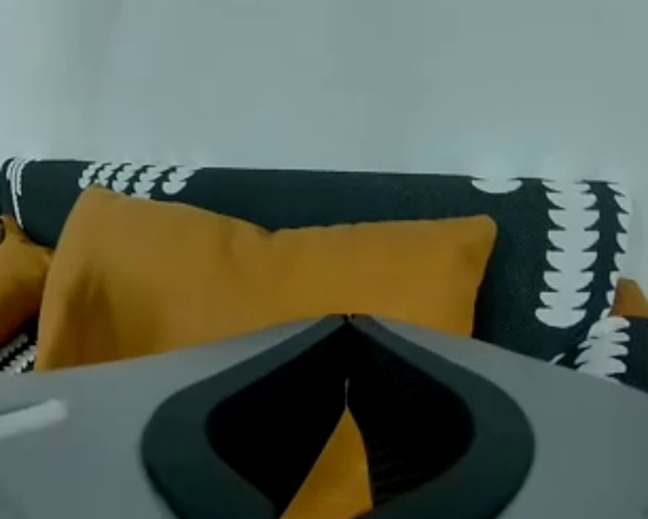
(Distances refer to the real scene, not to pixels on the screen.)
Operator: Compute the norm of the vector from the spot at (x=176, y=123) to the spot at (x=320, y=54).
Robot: Roughly 258 mm.
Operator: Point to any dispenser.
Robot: I'd need a view that shows the dispenser, and this one doesn't.
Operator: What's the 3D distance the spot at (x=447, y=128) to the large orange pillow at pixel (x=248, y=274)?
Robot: 237 mm or so.
